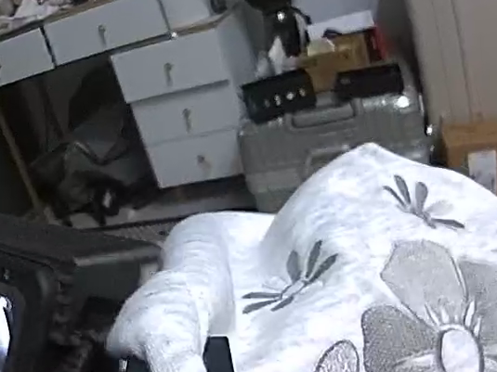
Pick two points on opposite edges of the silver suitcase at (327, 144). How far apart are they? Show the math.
Real size ≈ 44.6 cm
Edge pixels: (244, 172), (423, 113)
Size in pixels = sqrt((423 - 244)^2 + (172 - 113)^2) = 188 px
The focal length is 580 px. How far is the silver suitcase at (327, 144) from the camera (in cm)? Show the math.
Depth = focal length * real size / size in pixels = 580 * 44.6 / 188 = 137.6 cm
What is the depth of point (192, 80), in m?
1.539
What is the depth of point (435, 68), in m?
1.304
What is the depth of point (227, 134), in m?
1.580
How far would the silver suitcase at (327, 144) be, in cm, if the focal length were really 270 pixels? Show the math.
Depth = focal length * real size / size in pixels = 270 * 44.6 / 188 = 64.1 cm
